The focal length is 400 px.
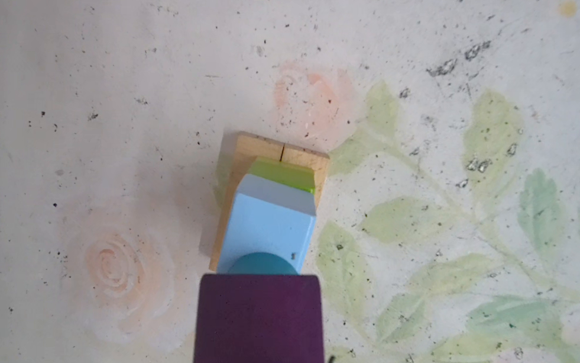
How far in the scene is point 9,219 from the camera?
0.774 feet

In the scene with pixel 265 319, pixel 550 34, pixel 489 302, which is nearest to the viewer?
pixel 265 319

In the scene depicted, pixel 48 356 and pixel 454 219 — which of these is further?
pixel 48 356

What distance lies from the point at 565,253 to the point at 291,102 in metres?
0.168

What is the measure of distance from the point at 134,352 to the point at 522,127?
0.259 meters

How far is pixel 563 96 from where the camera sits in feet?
0.700

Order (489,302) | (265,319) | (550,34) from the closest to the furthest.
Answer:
1. (265,319)
2. (550,34)
3. (489,302)

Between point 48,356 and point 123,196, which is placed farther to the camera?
point 48,356

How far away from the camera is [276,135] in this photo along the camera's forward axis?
0.725 ft

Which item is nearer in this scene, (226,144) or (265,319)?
(265,319)

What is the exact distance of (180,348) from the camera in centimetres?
25.0

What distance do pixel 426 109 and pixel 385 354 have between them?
137 mm

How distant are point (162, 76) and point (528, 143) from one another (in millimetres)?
197

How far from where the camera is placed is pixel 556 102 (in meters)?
0.214

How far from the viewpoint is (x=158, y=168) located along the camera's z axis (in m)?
0.227

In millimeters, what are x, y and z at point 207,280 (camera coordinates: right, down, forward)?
(-20, 22, 94)

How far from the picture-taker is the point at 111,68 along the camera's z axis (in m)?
0.216

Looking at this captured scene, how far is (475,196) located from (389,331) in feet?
0.288

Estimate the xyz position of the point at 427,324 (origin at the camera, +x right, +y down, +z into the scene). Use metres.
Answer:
(0.080, 0.079, 0.241)

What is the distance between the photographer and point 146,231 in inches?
9.24

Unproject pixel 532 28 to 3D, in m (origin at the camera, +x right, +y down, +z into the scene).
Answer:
(0.118, -0.070, 0.207)

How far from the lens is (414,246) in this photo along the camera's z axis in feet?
0.759

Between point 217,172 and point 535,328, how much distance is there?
0.657 ft
